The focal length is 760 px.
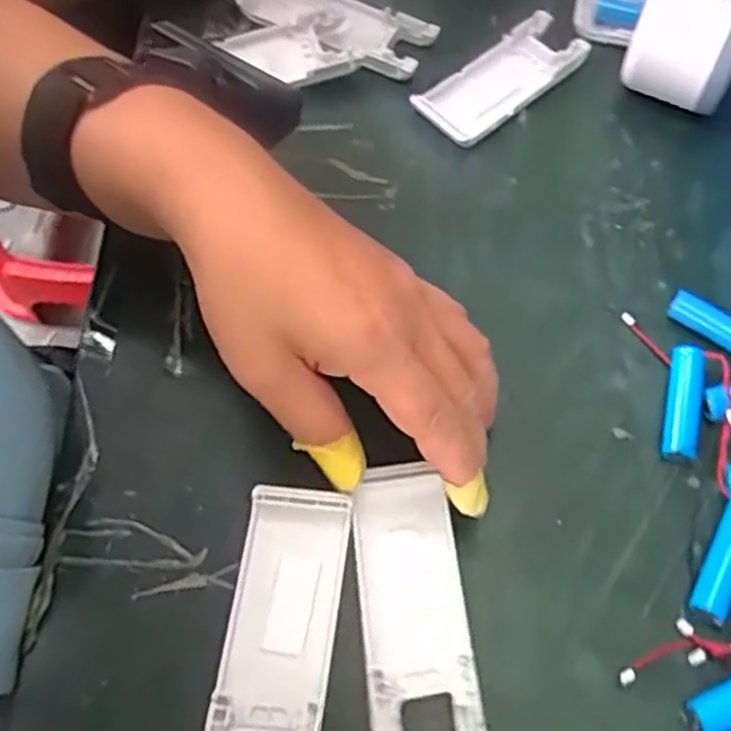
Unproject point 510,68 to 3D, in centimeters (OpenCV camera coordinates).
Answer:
(8.1, -16.6, 40.7)

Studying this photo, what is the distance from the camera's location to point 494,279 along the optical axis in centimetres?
36.3

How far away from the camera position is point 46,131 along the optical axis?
0.300m

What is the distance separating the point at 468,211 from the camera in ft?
1.246

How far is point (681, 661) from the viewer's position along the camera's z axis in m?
0.287

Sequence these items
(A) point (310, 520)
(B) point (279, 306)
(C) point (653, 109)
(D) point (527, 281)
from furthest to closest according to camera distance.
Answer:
(C) point (653, 109)
(D) point (527, 281)
(A) point (310, 520)
(B) point (279, 306)

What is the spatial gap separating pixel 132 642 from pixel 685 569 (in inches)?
8.53

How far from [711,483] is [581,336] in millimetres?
88

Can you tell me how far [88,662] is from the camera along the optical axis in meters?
0.298

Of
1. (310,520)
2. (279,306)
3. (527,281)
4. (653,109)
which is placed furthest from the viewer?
(653,109)

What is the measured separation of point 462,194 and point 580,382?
116 mm

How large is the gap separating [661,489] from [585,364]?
66 mm

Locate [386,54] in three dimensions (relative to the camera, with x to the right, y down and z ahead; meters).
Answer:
(0.013, -0.169, 0.405)

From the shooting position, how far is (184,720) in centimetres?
29.0

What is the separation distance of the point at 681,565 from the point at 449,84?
0.873 ft

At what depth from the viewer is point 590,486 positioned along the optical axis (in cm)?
31.8

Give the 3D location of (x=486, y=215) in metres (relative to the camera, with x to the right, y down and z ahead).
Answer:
(0.063, -0.077, 0.378)

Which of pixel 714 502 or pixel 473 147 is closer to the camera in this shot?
pixel 714 502

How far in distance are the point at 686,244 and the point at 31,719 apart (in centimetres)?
34.0

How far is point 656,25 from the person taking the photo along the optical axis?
37.3 centimetres

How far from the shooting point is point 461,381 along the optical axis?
0.288m

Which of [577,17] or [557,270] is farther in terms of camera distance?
[577,17]

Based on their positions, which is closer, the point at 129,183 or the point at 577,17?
the point at 129,183
